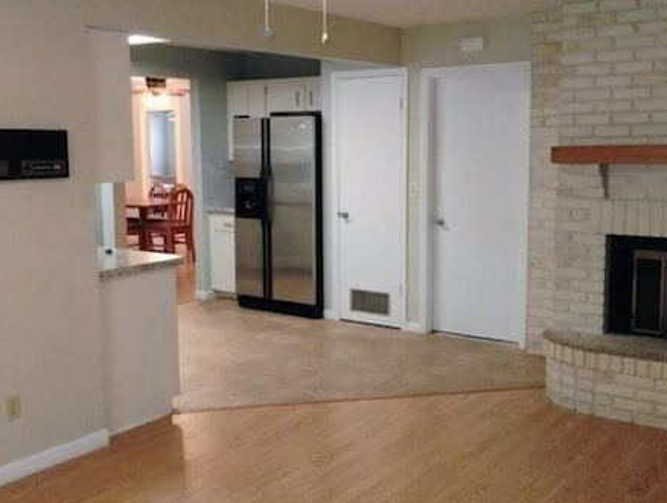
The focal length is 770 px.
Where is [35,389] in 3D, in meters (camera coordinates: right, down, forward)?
(-1.35, 0.63, 3.51)

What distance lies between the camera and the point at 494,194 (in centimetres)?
557

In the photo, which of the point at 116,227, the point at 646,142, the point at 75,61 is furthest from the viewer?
the point at 116,227

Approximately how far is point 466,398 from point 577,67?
2.02 metres

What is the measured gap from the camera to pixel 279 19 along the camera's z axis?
4650 mm

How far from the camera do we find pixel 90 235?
12.1 feet

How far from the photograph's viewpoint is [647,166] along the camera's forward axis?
4.29 m

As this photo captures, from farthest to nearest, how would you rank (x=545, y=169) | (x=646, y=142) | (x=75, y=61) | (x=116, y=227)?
(x=116, y=227) → (x=545, y=169) → (x=646, y=142) → (x=75, y=61)

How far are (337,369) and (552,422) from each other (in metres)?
1.48

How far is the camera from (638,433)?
3.96 meters

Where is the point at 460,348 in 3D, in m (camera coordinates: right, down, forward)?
(0.91, 0.69, 5.56)

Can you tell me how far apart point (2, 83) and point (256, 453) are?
202cm

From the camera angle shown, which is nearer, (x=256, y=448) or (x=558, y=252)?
(x=256, y=448)

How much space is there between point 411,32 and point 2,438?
3.99 m

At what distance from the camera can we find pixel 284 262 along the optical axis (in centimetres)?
661

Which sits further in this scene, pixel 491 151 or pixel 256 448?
pixel 491 151

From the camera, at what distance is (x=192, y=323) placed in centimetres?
637

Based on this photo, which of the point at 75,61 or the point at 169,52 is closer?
the point at 75,61

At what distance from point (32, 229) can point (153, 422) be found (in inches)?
50.8

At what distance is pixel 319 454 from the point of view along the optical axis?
3693 millimetres

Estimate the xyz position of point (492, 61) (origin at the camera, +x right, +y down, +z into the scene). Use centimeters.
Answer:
(111, -133, 541)

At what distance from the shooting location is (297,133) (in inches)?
250

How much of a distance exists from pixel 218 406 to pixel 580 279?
7.34ft
